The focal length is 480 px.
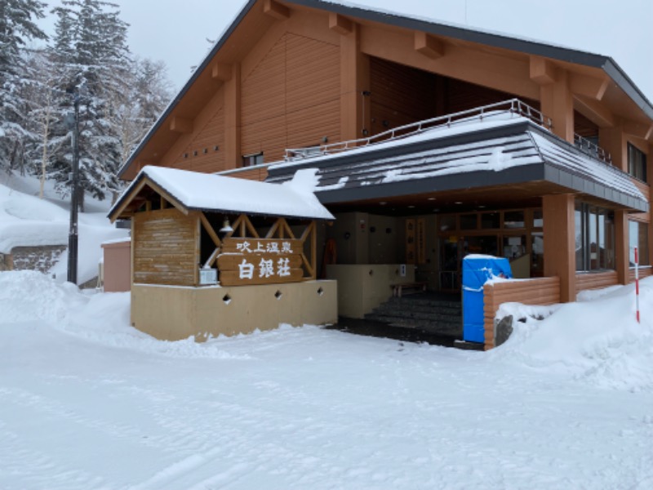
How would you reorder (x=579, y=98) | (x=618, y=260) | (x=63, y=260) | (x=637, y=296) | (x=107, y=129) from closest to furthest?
(x=637, y=296) < (x=579, y=98) < (x=618, y=260) < (x=63, y=260) < (x=107, y=129)

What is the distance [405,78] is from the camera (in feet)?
58.6

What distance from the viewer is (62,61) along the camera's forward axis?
132 ft

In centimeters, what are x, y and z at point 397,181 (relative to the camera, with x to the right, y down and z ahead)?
(172, -152, 1153)

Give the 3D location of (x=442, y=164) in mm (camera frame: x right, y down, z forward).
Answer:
(2665, -1842, 10984)

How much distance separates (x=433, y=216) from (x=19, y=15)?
123ft

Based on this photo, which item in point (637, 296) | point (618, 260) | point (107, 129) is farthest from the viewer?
point (107, 129)

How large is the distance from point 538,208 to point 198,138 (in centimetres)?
1541

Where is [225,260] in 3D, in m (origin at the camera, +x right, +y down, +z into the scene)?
(-2.29, 0.36, 10.89)

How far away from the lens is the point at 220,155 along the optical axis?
21.5 m

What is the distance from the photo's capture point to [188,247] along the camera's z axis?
10.7 m

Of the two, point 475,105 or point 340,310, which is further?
point 475,105

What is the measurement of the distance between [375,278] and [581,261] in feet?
18.7

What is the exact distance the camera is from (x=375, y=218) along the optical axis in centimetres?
1638

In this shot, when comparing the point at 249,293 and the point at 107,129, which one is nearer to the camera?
the point at 249,293

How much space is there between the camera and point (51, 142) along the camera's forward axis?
35.2m

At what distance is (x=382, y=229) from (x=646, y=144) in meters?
11.8

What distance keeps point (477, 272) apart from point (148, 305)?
25.0ft

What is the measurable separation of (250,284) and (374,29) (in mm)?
9696

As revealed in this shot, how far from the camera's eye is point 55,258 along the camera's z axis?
89.9 ft

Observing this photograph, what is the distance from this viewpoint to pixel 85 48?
3891cm

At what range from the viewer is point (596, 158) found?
1384cm

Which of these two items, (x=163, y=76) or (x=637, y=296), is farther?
(x=163, y=76)
